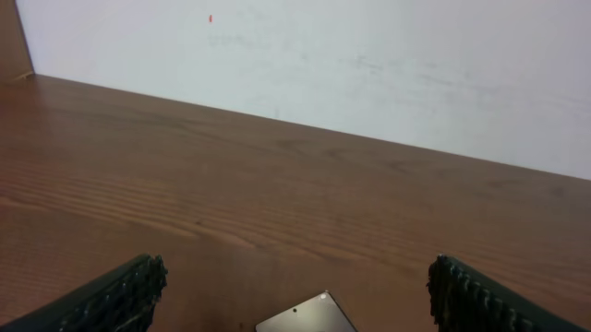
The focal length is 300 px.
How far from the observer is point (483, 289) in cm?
7.5

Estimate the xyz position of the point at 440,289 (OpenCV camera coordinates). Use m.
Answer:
(0.046, 0.040, 0.097)

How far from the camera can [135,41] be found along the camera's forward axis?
0.550 m

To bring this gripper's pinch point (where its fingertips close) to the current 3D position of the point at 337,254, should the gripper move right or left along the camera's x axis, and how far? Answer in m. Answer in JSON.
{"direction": "right", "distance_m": 0.045}

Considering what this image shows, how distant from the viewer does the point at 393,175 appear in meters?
0.509

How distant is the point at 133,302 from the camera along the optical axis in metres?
0.084

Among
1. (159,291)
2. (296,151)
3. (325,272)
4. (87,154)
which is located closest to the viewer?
(159,291)

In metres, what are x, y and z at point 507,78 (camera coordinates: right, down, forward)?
(0.393, -0.164, 0.558)

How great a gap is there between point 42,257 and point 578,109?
862 millimetres

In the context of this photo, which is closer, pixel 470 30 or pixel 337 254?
pixel 337 254

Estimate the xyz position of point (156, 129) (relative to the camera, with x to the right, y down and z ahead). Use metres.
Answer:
(-0.234, -0.061, 0.493)

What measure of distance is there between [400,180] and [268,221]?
0.827 feet

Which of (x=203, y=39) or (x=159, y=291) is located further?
(x=203, y=39)

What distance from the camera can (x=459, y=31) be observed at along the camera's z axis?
1.710ft

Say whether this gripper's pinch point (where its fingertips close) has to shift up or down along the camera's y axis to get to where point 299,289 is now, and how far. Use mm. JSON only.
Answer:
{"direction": "down", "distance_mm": 84}

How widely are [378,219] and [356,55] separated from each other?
0.310m

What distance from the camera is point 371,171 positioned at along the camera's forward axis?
1.653 feet

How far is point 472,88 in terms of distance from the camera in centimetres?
57.0

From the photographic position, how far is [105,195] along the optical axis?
0.343 m

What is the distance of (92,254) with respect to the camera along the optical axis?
0.908ft

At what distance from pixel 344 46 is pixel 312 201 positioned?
30.3 cm

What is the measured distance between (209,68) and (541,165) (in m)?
0.729

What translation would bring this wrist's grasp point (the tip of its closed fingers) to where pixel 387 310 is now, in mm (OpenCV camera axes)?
(86, 103, 188)

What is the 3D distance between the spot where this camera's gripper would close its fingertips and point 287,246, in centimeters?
24.0

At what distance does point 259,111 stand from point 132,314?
548mm

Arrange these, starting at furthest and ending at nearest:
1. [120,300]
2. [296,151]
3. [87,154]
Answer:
[296,151] → [87,154] → [120,300]

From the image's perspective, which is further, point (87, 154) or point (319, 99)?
point (319, 99)
